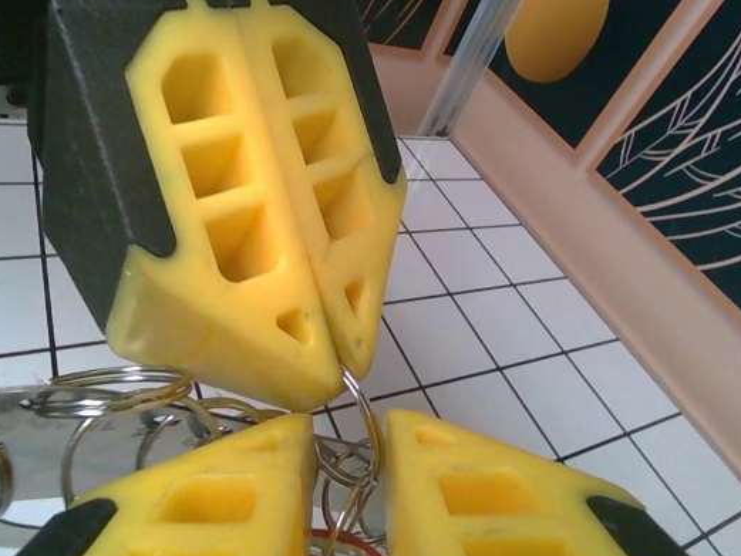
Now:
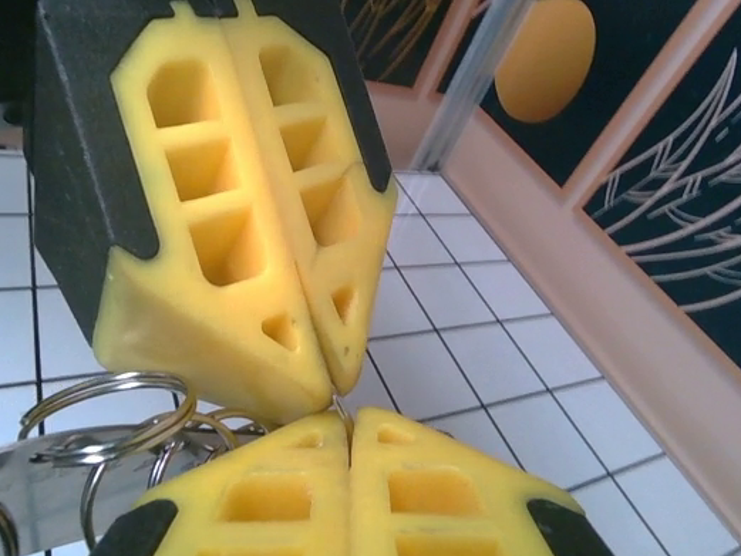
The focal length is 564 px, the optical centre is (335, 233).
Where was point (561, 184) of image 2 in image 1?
[573, 145]
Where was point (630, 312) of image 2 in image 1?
[645, 273]
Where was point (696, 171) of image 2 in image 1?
[715, 127]
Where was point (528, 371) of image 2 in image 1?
[542, 334]
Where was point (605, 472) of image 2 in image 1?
[622, 432]
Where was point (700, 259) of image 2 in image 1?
[718, 216]
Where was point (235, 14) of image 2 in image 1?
moved
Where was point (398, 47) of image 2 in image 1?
[406, 7]
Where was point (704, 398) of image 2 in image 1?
[721, 357]
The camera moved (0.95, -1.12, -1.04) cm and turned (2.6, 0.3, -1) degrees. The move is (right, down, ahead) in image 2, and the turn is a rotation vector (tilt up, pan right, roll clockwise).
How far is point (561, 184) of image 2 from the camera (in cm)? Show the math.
Match in image 1: (573, 145)
Lens distortion: small
Without the rotation = (573, 145) rotated by (-2.6, -0.3, 1) degrees = (569, 175)
Disparity in y = 175 - 184 = -9 px, too small to triangulate
Depth ≈ 77.7 cm
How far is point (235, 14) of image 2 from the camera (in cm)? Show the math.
Match in image 1: it moved, so can't triangulate
Depth ≈ 8.9 cm
